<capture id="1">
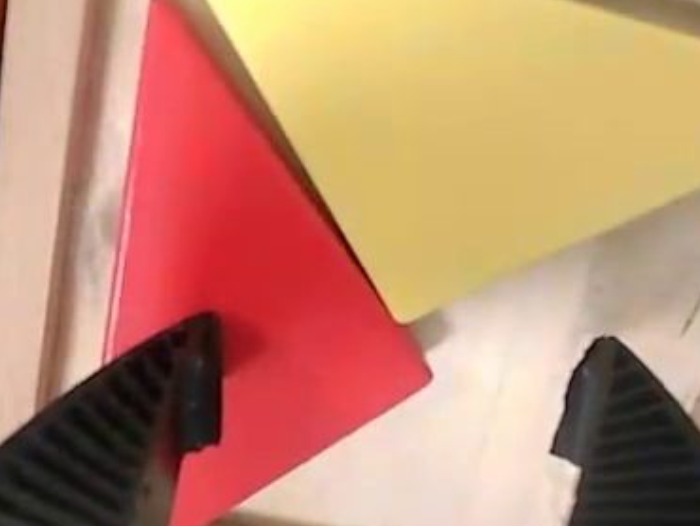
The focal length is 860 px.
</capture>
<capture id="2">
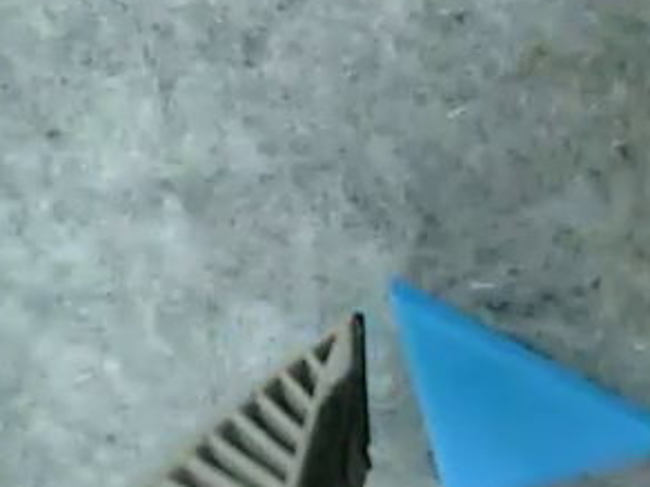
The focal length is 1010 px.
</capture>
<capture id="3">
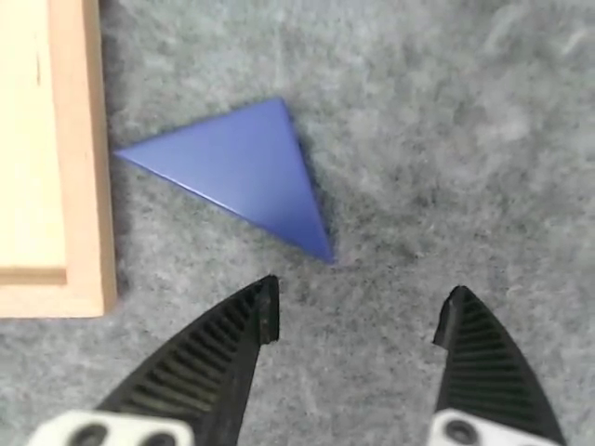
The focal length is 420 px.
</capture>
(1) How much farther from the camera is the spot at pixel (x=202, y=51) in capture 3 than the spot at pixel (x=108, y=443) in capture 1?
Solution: 0.022 m.
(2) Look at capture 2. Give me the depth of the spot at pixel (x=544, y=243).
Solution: Approx. 0.142 m.
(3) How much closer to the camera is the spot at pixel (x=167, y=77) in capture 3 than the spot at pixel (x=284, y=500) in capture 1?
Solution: 0.033 m.
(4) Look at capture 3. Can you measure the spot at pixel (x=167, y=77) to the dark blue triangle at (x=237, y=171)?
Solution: Approx. 0.034 m.
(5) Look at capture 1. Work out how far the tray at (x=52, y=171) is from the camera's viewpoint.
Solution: Approx. 0.121 m.
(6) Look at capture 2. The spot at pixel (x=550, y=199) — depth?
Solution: Approx. 0.142 m.
